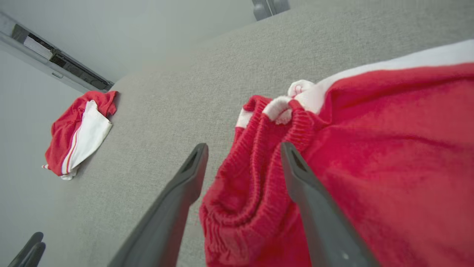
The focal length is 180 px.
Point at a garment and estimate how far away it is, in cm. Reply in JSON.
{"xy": [81, 127], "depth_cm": 41.1}
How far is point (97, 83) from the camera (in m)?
1.062
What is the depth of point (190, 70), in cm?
31.7
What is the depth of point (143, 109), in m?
0.337
